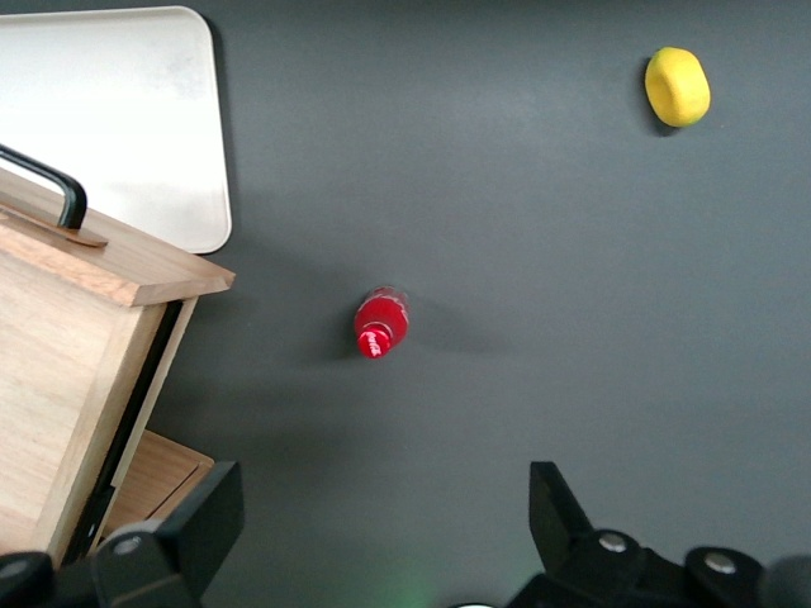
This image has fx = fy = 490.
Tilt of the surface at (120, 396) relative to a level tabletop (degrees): 81
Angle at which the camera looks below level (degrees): 80
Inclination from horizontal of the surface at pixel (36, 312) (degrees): 4
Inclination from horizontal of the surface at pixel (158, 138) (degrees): 0
